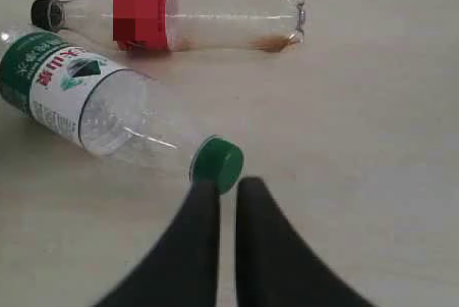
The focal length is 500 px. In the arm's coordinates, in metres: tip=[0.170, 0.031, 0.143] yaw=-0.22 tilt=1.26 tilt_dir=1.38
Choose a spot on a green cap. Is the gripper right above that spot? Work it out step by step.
Green cap: pixel (218, 163)
Going straight down, the gripper lands: below the picture
Gap right in the picture ≈ -0.011 m
Gap up in the picture ≈ 0.129 m
Picture right, in the arm's axes = (cos(yaw), sin(yaw)) = (cos(-0.22), sin(-0.22)) = (0.976, -0.218)
Picture up, in the arm's axes = (-sin(yaw), cos(yaw)) = (0.218, 0.976)
Move = gap right × picture right + gap up × picture up = -0.011 × (0.976, -0.218) + 0.129 × (0.218, 0.976) = (0.017, 0.128) m
Target = tip + move = (0.170, 0.031) + (0.017, 0.128) = (0.187, 0.159) m
Length of the move = √(0.017² + 0.128²) = 0.129 m
Lined up (within 0.02 m)? 0.129 ≥ 0.02, so no
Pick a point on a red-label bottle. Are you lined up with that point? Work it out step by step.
Red-label bottle: pixel (175, 18)
Going straight down, the gripper lands: below the picture
Gap right in the picture ≈ -0.052 m
Gap up in the picture ≈ 0.302 m
Picture right, in the arm's axes = (cos(yaw), sin(yaw)) = (cos(-0.22), sin(-0.22)) = (0.976, -0.218)
Picture up, in the arm's axes = (-sin(yaw), cos(yaw)) = (0.218, 0.976)
Move = gap right × picture right + gap up × picture up = -0.052 × (0.976, -0.218) + 0.302 × (0.218, 0.976) = (0.015, 0.306) m
Target = tip + move = (0.170, 0.031) + (0.015, 0.306) = (0.185, 0.337) m
Length of the move = √(0.015² + 0.306²) = 0.306 m
Lined up (within 0.02 m)? 0.306 ≥ 0.02, so no
